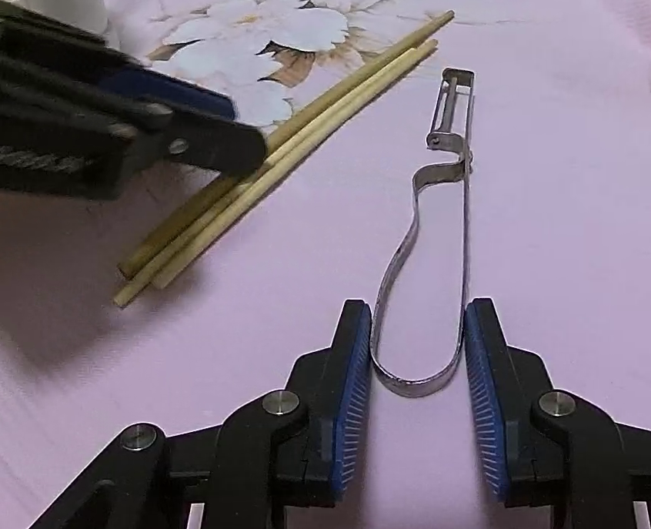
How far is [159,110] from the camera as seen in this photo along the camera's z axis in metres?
0.123

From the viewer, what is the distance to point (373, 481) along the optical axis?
0.111 m

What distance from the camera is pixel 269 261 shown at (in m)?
0.154

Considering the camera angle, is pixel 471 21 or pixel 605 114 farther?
pixel 471 21

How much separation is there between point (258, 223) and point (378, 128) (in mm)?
67

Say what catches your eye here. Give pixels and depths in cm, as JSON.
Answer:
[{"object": "pale wooden chopsticks", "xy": [295, 147], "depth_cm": 18.4}]

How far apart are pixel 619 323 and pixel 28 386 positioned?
7.38 inches

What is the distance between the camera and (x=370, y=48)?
228 millimetres

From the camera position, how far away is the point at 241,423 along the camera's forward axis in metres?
0.082

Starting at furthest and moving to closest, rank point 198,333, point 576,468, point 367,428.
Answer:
point 198,333 → point 367,428 → point 576,468

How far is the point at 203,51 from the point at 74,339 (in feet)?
0.531

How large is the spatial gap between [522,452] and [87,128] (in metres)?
0.112

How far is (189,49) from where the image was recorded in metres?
0.228

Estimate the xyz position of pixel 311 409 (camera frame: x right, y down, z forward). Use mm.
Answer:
(-3, 27, 87)

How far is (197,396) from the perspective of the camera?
0.129 meters

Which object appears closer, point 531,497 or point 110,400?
point 531,497

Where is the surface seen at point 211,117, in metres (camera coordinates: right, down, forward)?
(-0.038, -0.045, 0.143)

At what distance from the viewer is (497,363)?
0.095 meters
